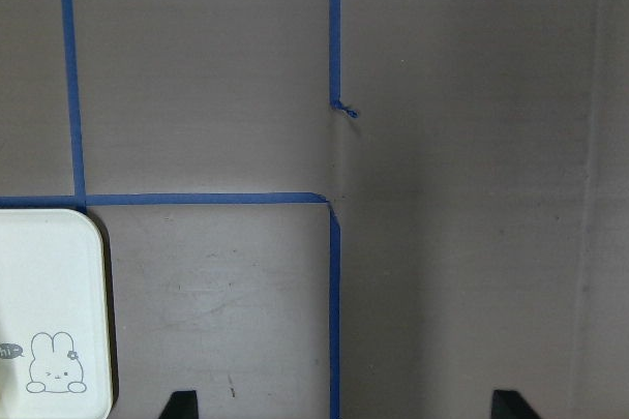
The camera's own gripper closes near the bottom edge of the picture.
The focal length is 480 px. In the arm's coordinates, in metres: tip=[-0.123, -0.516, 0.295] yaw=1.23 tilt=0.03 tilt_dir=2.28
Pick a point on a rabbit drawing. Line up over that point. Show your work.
Rabbit drawing: pixel (56, 370)
Going straight down, the gripper lands at: (323, 258)
Gap right in the picture ≈ -0.266 m
Gap up in the picture ≈ -0.107 m
Picture right, in the arm's axes = (cos(yaw), sin(yaw)) = (cos(1.23), sin(1.23)) = (0.334, 0.942)
Picture up, in the arm's axes = (-sin(yaw), cos(yaw)) = (-0.942, 0.334)
Move = gap right × picture right + gap up × picture up = -0.266 × (0.334, 0.942) + (-0.107) × (-0.942, 0.334) = (0.012, -0.286) m
Target = tip + move = (-0.123, -0.516) + (0.012, -0.286) = (-0.111, -0.802) m
Distance to move = √(0.012² + (-0.286)²) = 0.286 m
Lined up before moving (within 0.02 m)? 0.286 ≥ 0.02, so no
